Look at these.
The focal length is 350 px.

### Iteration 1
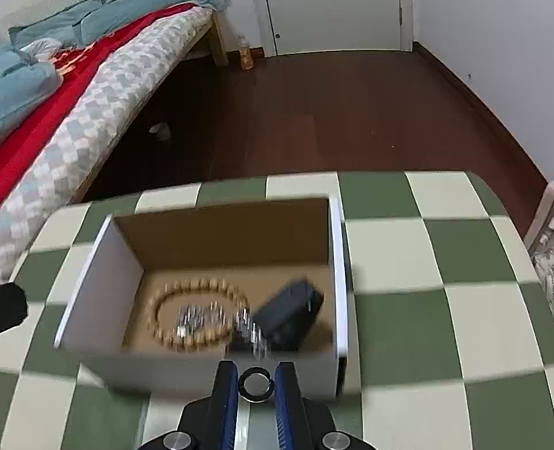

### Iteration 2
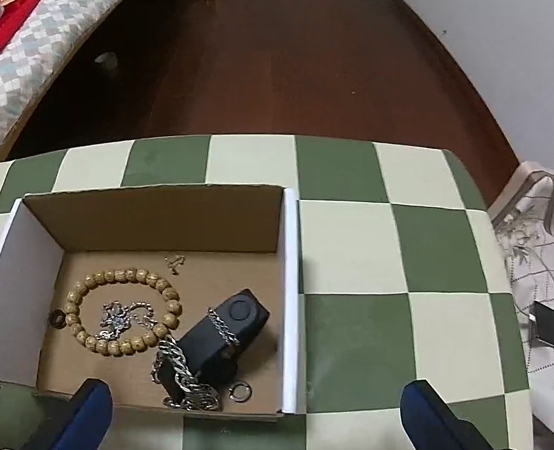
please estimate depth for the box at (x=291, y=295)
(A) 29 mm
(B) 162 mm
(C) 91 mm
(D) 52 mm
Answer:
(B) 162 mm
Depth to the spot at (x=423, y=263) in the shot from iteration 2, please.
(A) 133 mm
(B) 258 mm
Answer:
(B) 258 mm
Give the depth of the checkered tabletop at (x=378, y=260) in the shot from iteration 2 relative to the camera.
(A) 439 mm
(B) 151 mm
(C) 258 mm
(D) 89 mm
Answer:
(C) 258 mm
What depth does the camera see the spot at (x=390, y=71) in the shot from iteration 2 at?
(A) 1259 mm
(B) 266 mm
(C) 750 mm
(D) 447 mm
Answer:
(A) 1259 mm
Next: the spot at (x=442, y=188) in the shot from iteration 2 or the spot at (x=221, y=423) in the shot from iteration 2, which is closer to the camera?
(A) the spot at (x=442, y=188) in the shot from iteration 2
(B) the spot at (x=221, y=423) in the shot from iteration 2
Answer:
(B) the spot at (x=221, y=423) in the shot from iteration 2
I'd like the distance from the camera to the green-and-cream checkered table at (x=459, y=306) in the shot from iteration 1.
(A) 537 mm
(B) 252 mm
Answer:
(B) 252 mm
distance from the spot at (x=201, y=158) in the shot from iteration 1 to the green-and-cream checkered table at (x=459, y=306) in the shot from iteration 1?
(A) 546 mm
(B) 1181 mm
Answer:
(B) 1181 mm
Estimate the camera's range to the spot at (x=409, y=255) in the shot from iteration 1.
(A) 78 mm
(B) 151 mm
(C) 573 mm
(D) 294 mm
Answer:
(D) 294 mm
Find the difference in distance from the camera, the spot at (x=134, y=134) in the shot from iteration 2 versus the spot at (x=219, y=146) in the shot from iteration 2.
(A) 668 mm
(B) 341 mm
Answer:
(A) 668 mm
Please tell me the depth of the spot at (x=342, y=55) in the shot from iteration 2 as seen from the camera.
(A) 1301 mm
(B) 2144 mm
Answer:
(A) 1301 mm
